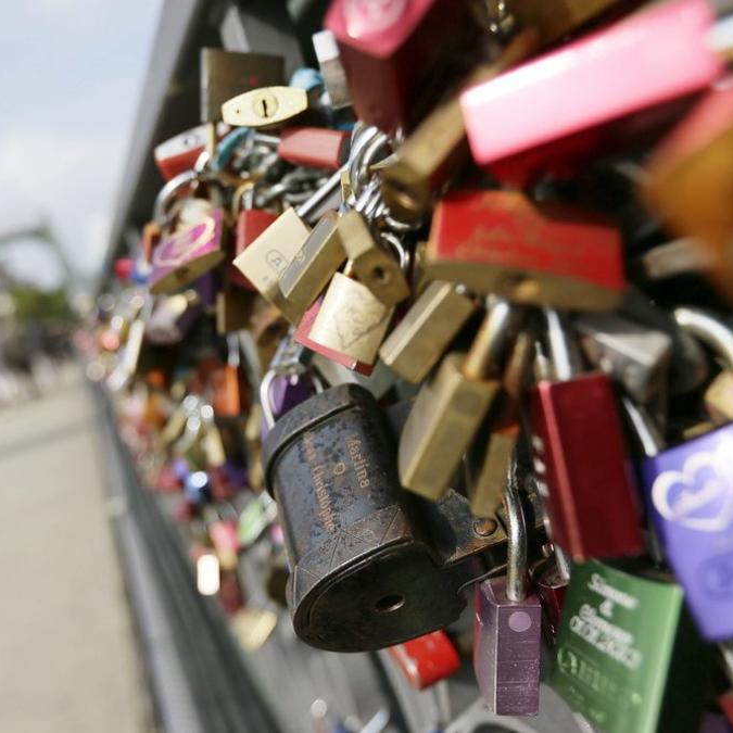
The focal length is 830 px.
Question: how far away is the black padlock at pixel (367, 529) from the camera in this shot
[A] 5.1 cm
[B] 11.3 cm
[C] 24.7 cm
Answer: C

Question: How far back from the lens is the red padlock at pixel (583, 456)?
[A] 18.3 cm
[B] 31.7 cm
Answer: A

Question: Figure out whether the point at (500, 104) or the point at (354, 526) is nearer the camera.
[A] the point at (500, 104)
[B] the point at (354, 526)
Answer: A

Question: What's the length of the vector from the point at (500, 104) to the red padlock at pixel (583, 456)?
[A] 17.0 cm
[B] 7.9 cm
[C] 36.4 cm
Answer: B

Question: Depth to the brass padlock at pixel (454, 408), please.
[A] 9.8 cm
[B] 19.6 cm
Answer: B

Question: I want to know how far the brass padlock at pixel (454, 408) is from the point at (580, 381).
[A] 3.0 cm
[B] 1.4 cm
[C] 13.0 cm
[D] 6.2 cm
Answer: A

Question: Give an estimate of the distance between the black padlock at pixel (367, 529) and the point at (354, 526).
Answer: 0.5 cm

